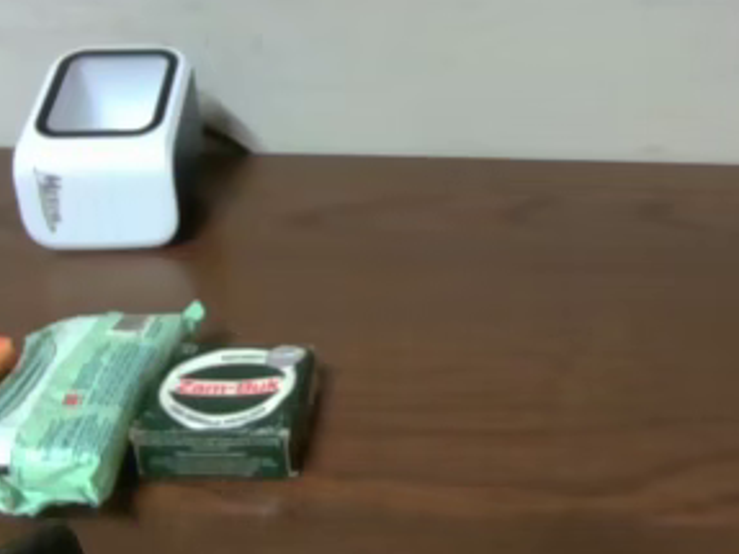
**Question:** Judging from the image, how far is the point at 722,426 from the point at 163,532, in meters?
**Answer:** Approximately 0.230 meters.

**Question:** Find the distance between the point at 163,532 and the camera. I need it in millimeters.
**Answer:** Approximately 322 millimeters.

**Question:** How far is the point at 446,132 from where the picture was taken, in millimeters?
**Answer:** Approximately 607 millimeters.

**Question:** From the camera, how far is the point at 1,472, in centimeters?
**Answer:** Approximately 31.7 centimeters.

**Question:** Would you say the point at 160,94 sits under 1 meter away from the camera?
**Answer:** Yes.

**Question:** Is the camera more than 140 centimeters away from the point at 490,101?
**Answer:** No.

